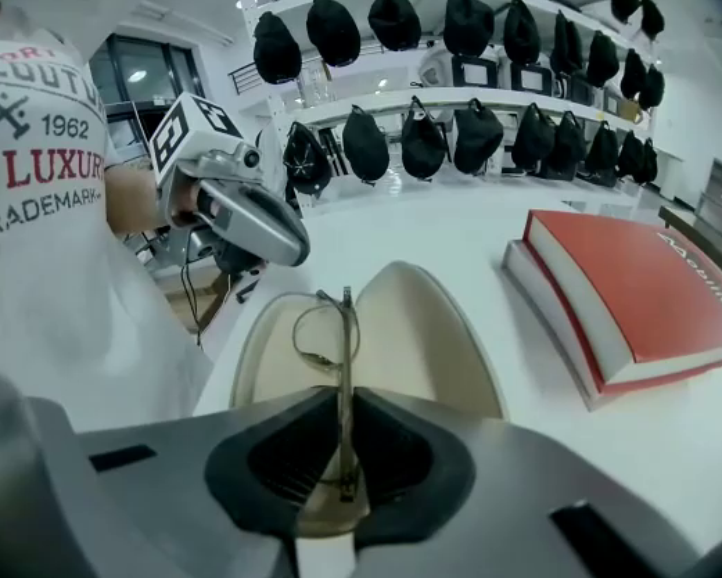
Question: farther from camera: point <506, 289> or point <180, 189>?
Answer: point <506, 289>

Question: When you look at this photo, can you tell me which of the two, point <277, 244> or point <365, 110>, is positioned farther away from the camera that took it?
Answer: point <365, 110>

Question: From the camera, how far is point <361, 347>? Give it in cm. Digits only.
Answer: 16.6

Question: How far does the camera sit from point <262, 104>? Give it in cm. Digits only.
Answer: 412.4

